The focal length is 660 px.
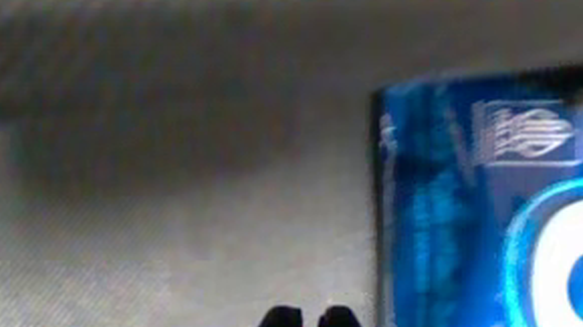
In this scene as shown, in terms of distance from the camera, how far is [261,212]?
12.6 centimetres

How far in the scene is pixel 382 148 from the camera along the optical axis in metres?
0.130

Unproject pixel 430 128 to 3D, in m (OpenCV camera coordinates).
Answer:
(0.027, -0.007, 0.124)

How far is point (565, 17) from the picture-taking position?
0.465 feet

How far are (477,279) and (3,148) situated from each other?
8.3 cm

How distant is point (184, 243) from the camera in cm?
12.3

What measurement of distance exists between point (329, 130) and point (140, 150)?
36 mm

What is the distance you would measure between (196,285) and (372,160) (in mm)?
42

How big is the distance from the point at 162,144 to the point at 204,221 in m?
0.017

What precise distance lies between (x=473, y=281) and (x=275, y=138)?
4.4 cm

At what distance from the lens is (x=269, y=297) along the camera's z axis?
13.3 centimetres

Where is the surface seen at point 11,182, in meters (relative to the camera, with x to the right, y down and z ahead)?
(-0.046, 0.003, 0.109)

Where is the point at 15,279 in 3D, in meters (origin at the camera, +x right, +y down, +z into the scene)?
(-0.047, 0.020, 0.115)

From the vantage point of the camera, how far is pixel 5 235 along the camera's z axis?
0.112m

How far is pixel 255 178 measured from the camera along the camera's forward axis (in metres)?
0.124

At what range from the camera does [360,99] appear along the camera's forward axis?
0.420 ft

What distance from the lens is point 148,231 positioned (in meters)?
0.120
